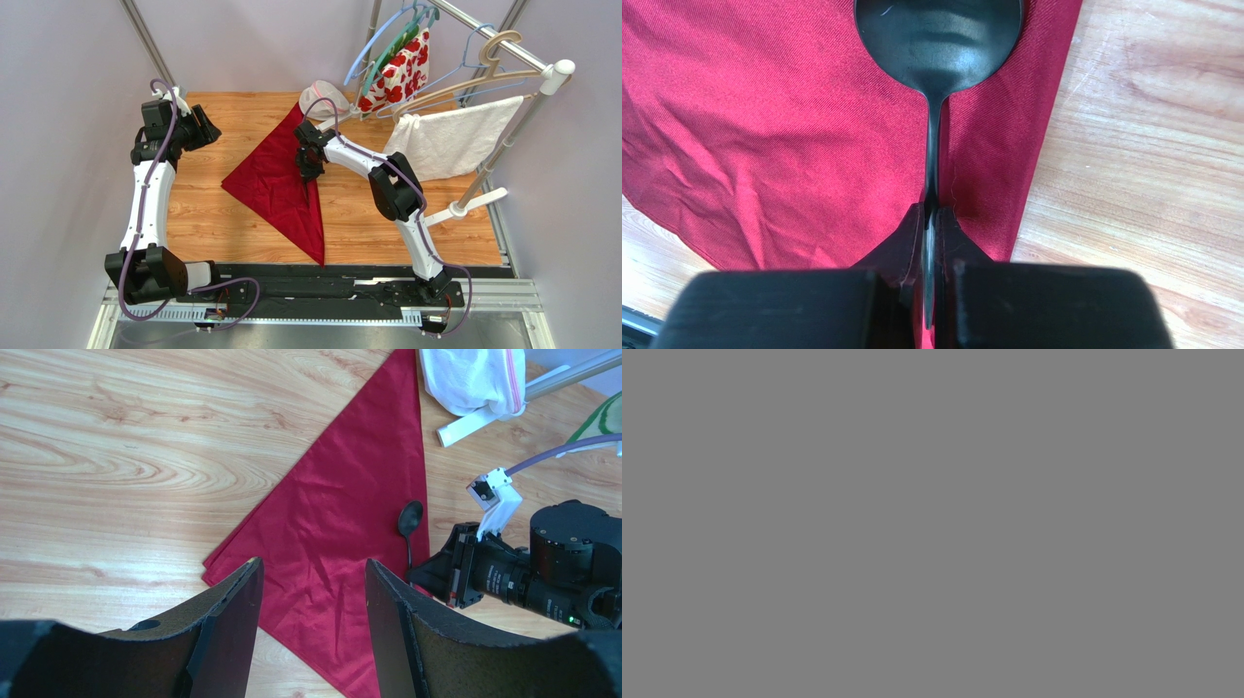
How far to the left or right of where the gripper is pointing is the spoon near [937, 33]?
0.003 m to the right.
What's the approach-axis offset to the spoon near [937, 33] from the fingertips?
0.019 m.
